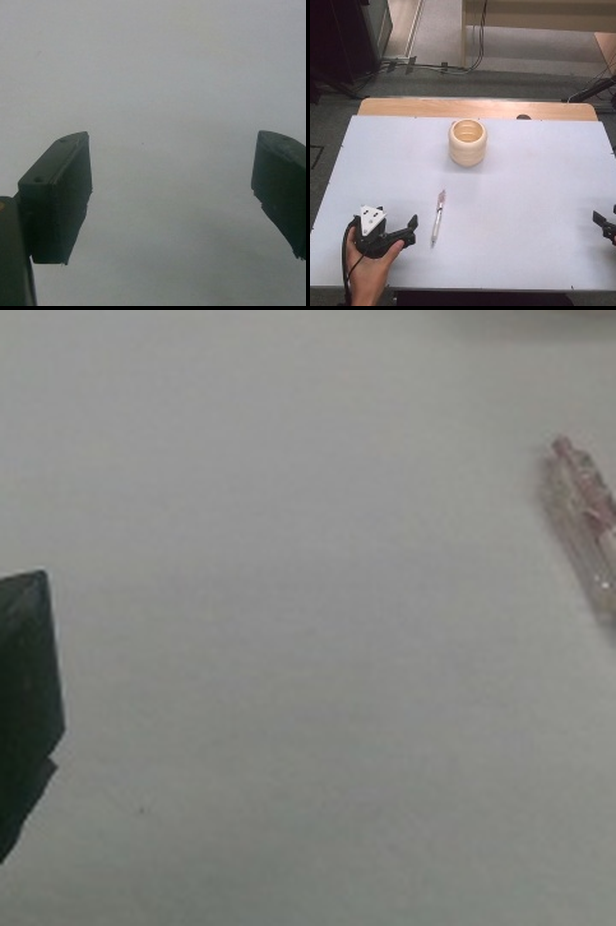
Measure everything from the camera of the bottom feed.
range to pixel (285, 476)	0.19 m
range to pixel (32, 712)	0.09 m
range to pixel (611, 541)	0.18 m
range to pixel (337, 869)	0.13 m
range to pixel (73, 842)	0.13 m
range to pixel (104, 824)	0.13 m
